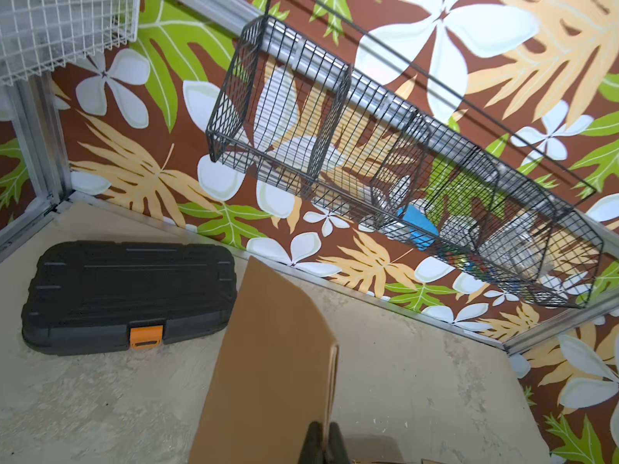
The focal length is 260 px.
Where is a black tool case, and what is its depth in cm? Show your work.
Position in the image: (127, 292)
Endpoints: (127, 242), (130, 347)
Size in pixels = sqrt((130 - 127)**2 + (347 - 242)**2) = 105 px
Real size ~ 13.9 cm
Distance = focal length * real size / size in pixels = 260 * 13.9 / 105 = 34.4 cm
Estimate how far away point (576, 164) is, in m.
0.416
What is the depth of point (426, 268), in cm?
60.7
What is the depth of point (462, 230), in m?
0.500
